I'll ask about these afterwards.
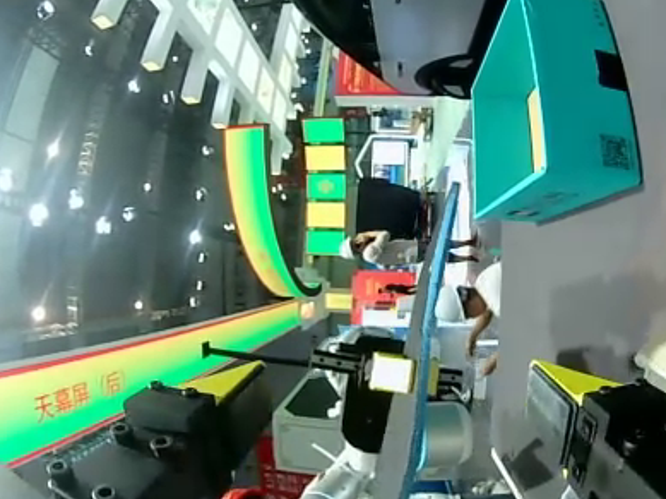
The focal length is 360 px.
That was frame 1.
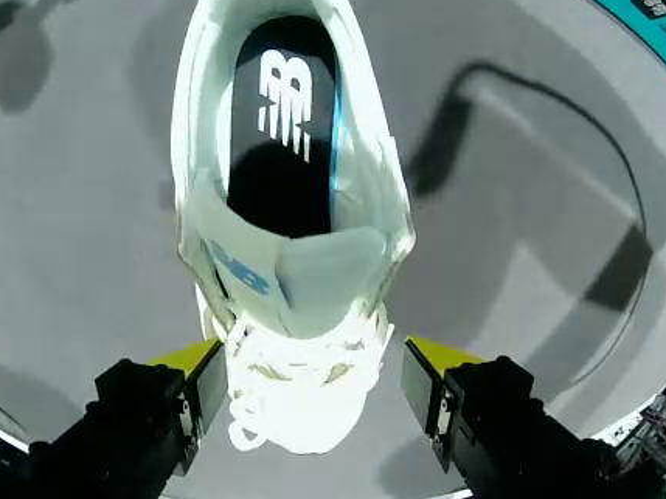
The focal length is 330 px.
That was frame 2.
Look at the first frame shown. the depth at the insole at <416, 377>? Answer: 0.20 meters.
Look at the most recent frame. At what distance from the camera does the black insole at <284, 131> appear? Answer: 0.16 meters.
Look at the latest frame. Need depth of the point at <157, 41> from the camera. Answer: 0.17 meters.
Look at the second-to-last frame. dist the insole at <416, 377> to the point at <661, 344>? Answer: 0.18 meters.
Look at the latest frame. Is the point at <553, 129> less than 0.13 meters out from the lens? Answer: No.
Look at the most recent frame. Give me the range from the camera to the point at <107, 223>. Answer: 0.19 meters.
